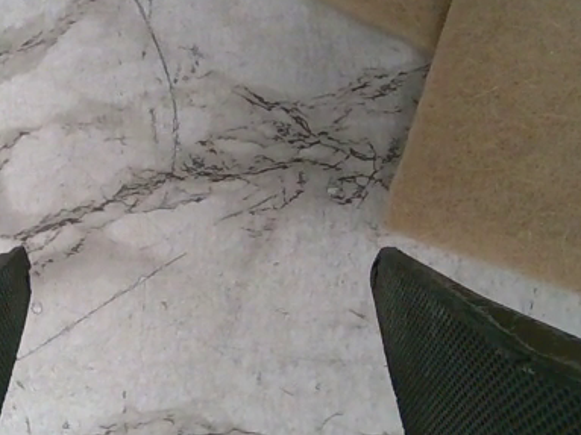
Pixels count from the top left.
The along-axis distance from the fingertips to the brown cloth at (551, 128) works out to 88 millimeters.
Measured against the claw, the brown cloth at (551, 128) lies right.
